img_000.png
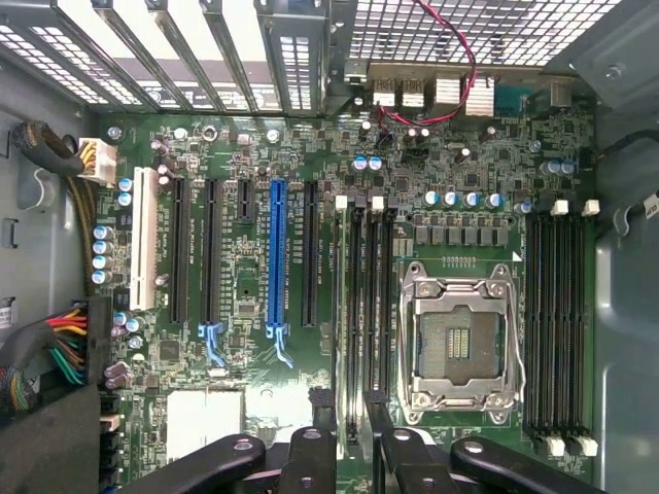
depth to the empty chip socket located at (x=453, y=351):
10.1 inches
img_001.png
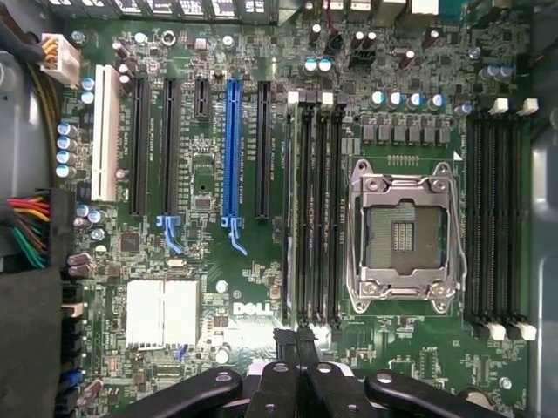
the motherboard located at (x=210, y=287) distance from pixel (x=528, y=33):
11.2 inches
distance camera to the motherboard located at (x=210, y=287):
9.0 inches
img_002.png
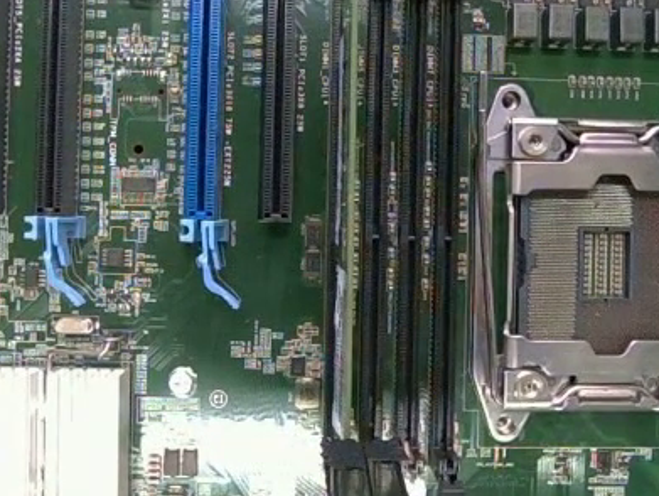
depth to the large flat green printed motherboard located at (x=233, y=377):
7.5 inches
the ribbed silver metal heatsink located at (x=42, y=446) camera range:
7.1 inches
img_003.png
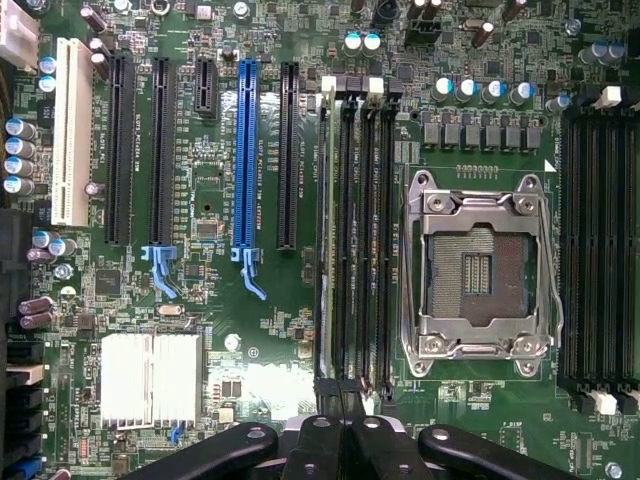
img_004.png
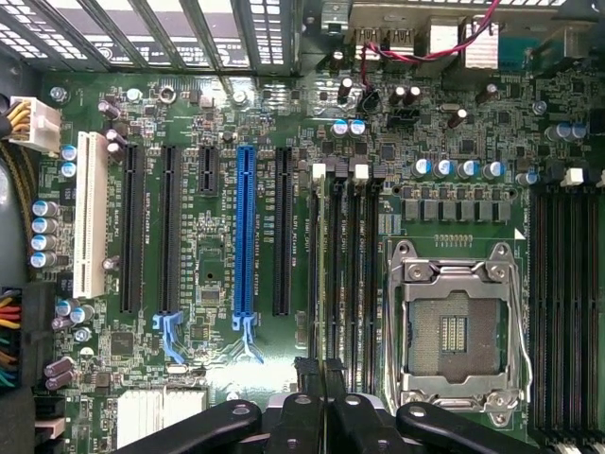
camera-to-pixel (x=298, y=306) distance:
8.1 inches
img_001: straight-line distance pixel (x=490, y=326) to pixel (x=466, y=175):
4.0 inches
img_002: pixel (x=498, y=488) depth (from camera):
7.7 inches
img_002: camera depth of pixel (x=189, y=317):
7.5 inches
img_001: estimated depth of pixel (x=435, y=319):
9.2 inches
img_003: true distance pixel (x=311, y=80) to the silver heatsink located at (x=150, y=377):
6.4 inches
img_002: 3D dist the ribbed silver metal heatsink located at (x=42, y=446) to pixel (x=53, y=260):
2.0 inches
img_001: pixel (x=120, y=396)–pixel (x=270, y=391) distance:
7.5 inches
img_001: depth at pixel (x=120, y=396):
8.9 inches
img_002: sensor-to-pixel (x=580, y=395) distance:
7.5 inches
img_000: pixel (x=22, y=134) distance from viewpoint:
7.6 inches
